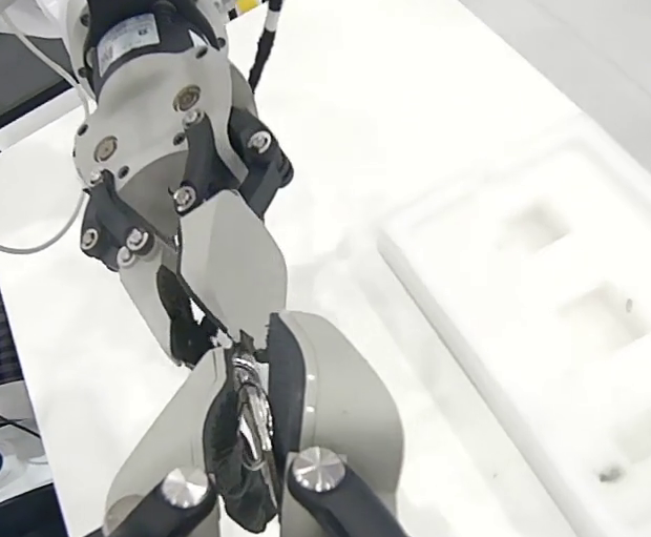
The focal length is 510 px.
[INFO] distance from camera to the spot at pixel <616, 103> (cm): 135
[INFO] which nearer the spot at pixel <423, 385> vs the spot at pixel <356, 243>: spot at pixel <423, 385>
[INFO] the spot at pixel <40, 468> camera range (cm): 65
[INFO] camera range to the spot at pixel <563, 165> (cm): 47
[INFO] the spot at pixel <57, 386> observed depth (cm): 45
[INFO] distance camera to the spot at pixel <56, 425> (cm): 43
